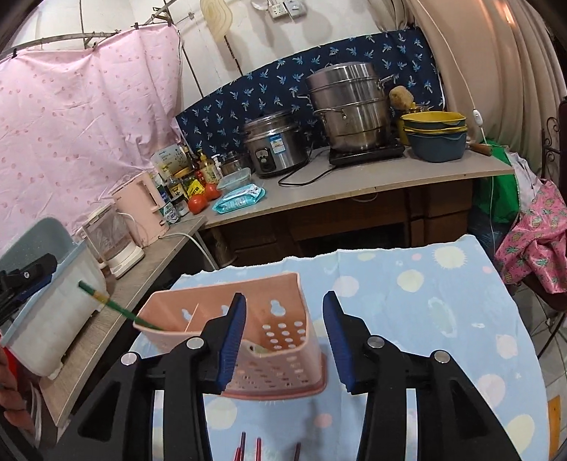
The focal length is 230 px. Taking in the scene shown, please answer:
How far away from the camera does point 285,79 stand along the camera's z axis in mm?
964

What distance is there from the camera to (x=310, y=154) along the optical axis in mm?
1108

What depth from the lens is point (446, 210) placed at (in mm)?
670

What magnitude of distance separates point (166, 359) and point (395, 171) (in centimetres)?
73.1

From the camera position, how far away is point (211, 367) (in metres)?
0.065

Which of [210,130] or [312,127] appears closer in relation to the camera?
[312,127]

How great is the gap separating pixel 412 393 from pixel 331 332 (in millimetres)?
195

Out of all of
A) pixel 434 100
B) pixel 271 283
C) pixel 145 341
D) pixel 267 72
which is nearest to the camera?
pixel 271 283

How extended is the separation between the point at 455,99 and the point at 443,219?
581mm

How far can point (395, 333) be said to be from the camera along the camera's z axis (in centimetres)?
25.2

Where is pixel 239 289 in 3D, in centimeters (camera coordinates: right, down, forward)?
(-4.4, 5.8, 22.1)

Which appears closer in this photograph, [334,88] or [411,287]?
[411,287]

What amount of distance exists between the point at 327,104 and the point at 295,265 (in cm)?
58.8

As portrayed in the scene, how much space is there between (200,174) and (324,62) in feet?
2.790

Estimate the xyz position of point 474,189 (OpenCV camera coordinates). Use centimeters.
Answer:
(69.9, -16.4, 61.4)

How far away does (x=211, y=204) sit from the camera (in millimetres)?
959

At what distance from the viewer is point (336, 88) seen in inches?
25.77

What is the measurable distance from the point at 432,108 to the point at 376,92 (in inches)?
14.45

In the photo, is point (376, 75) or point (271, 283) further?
point (376, 75)

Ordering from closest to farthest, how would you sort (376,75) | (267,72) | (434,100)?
(376,75), (434,100), (267,72)

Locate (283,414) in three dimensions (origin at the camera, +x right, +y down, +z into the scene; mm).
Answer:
(0, 213, 205)

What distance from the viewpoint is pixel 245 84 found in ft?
3.328

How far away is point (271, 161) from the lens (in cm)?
92.3
